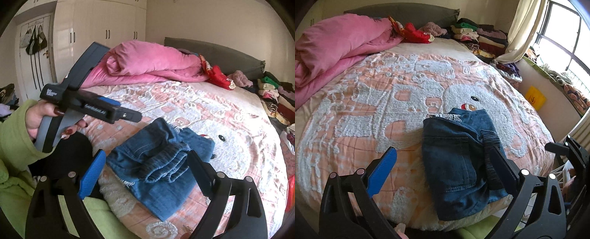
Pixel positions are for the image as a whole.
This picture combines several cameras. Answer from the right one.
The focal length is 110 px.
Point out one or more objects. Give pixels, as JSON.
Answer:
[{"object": "pink duvet", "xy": [332, 47]}]

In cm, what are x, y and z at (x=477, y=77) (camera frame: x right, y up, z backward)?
(17.2, 20.9, -52.1)

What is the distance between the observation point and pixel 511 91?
0.512m

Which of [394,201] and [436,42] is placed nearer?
[394,201]

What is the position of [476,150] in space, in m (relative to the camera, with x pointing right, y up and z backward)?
(0.060, -0.055, -0.189)

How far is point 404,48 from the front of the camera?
67.3cm

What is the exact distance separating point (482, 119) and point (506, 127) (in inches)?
4.22

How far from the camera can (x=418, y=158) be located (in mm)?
202

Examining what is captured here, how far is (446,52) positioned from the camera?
779 mm

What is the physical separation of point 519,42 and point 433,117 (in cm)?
190.2

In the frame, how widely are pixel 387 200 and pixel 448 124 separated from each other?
18.2cm

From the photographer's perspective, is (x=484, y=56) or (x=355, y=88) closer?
(x=355, y=88)

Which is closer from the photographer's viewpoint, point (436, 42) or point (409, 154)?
point (409, 154)

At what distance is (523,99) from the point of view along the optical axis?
495mm

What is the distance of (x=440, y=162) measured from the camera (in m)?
0.173

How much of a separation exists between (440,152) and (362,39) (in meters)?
0.574

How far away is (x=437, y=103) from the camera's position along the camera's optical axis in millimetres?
317

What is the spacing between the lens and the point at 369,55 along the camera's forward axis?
489 mm
